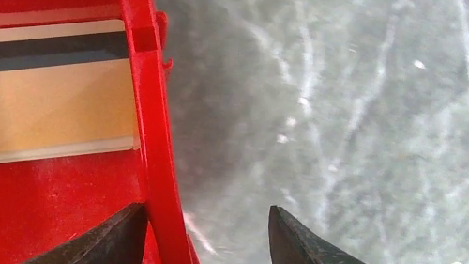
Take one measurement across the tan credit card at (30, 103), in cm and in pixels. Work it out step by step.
Physical size ≈ 5.5 cm
Edges: (23, 28), (36, 158)
Size in the image = √((36 - 23)² + (158 - 28)²) = 131 px
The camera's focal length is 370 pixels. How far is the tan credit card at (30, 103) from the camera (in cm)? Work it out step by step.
Distance = focal length · physical size / size in the image = 370 · 5.5 / 131 = 15.5 cm
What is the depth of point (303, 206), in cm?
21.2
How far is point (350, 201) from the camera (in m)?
0.216
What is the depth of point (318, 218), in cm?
21.4
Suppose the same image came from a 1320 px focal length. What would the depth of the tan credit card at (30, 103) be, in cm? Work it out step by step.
Distance = focal length · physical size / size in the image = 1320 · 5.5 / 131 = 55.4 cm
